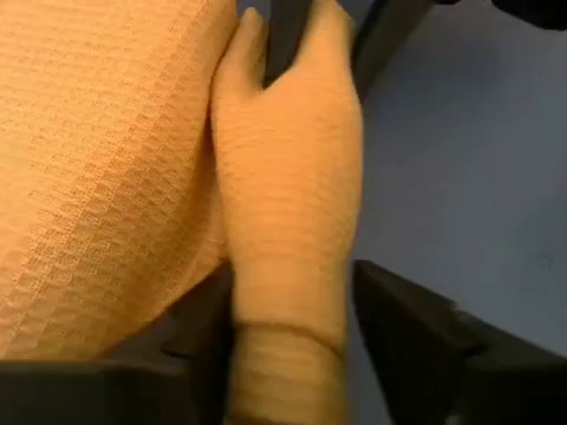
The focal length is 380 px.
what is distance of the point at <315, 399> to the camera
approx. 0.083 m

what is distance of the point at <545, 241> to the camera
approx. 0.147 m

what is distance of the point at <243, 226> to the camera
approx. 0.102 m

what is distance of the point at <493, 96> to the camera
approx. 0.163 m

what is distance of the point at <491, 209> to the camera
approx. 0.146 m

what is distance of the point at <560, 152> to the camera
approx. 0.161 m

